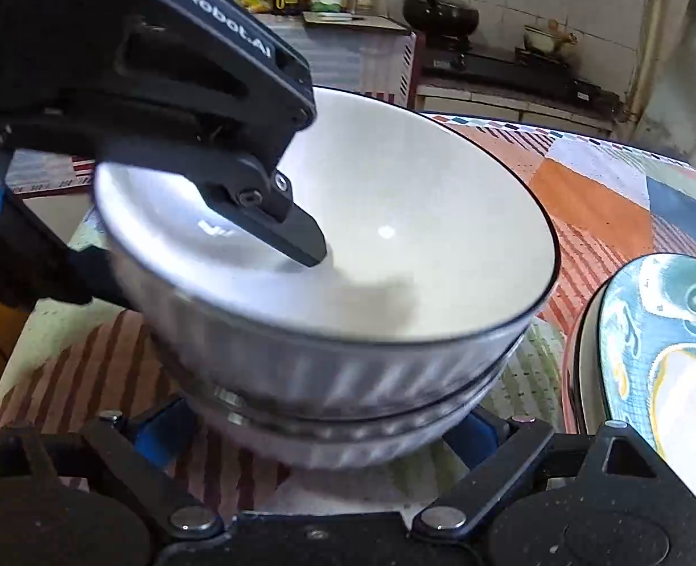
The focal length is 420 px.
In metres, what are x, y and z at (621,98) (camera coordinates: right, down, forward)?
(0.912, -0.615, 1.103)

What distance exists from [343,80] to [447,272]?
105.6 centimetres

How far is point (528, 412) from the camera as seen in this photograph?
0.574ft

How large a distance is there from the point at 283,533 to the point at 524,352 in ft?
0.585

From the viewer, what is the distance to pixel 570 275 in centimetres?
25.6

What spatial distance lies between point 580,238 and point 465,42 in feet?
3.942

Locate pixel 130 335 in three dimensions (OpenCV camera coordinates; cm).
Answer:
(-10.5, 2.5, 18.7)

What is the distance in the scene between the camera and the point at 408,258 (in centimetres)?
15.7

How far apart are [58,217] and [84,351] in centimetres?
131.1

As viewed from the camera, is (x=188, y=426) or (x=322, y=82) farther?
(x=322, y=82)

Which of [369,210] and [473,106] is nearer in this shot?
[369,210]

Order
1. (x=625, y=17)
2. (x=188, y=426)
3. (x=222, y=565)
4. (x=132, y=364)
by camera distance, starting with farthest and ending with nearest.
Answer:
(x=625, y=17) > (x=132, y=364) > (x=188, y=426) > (x=222, y=565)

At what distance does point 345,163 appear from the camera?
160mm

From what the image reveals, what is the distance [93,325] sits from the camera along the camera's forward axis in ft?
0.620

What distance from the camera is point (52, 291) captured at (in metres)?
0.126

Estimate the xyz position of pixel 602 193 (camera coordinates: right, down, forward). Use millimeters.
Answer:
(252, -89, 362)

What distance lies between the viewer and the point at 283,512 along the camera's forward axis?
0.442ft

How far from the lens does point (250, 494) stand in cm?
13.8

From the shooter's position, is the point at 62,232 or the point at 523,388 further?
the point at 62,232

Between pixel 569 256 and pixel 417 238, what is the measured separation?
0.573ft

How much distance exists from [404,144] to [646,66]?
1.262 m

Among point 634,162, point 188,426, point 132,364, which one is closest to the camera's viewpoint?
point 188,426

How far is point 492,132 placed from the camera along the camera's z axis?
440mm
